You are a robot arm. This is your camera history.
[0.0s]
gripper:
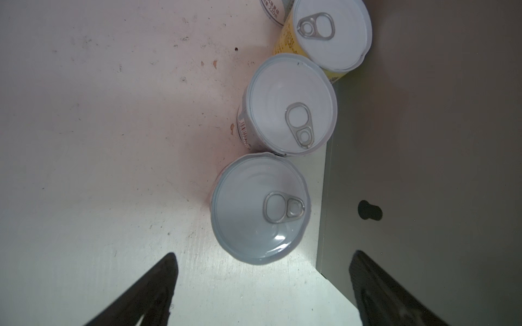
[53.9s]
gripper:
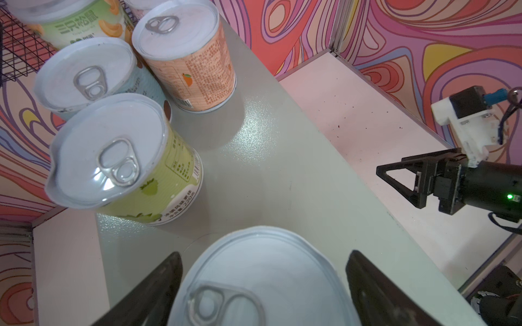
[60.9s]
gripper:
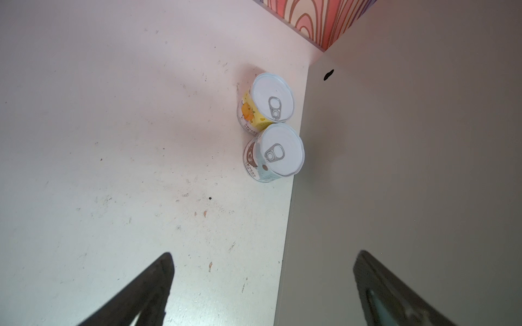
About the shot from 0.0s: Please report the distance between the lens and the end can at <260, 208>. 13.1 centimeters
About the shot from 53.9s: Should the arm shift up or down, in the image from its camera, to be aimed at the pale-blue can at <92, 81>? up
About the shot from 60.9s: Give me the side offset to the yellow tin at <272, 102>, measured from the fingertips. right 1.8 centimeters
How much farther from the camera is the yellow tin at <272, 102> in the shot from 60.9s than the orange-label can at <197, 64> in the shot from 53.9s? 11.9 centimeters
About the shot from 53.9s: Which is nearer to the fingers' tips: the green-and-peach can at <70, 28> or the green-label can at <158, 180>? the green-label can
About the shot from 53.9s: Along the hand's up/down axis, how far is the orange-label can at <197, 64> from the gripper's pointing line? up 8.6 centimeters
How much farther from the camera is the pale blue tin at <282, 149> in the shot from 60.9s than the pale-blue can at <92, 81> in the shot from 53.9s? 12.1 centimeters
